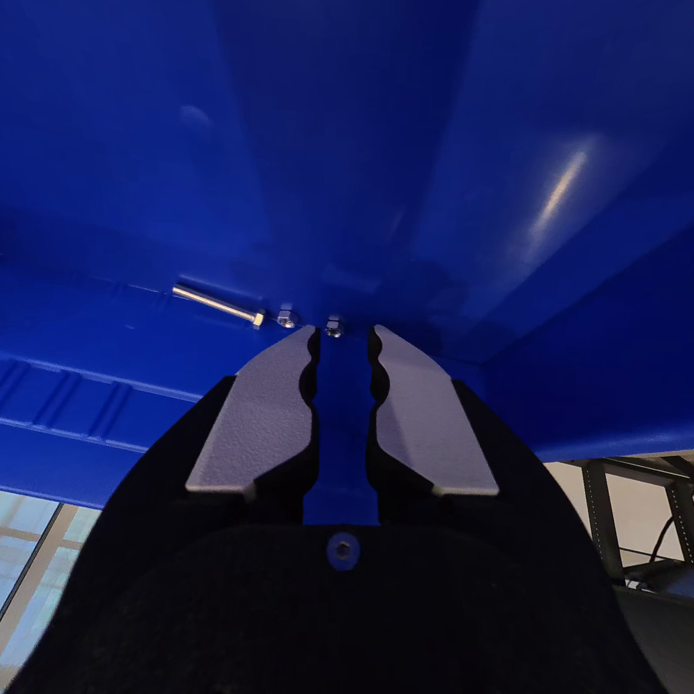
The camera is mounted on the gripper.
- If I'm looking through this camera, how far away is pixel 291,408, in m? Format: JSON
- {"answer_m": 0.082}
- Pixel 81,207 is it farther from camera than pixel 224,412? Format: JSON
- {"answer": true}
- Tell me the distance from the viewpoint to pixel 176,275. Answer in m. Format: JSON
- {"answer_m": 0.139}
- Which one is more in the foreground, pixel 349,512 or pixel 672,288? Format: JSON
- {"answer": "pixel 672,288"}
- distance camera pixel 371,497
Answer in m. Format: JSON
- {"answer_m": 0.131}
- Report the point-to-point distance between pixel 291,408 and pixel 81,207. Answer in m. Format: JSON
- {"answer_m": 0.114}
